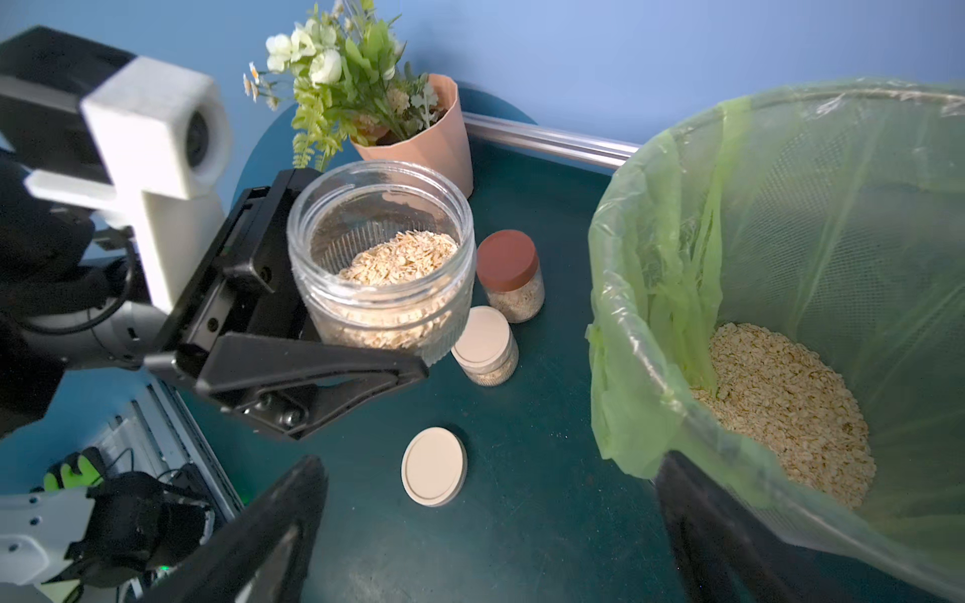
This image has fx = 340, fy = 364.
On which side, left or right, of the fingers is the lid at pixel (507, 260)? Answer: Right
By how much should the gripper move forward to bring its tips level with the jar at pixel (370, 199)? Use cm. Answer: 9.9 centimeters
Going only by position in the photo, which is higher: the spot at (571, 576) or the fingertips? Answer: The fingertips
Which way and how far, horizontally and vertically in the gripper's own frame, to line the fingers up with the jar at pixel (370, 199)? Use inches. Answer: Left 2.2 inches and up 1.9 inches
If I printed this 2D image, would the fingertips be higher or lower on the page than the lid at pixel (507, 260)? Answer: Lower
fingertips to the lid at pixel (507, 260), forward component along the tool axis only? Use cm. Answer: 33.7 centimeters
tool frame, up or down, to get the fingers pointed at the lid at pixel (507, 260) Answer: Down
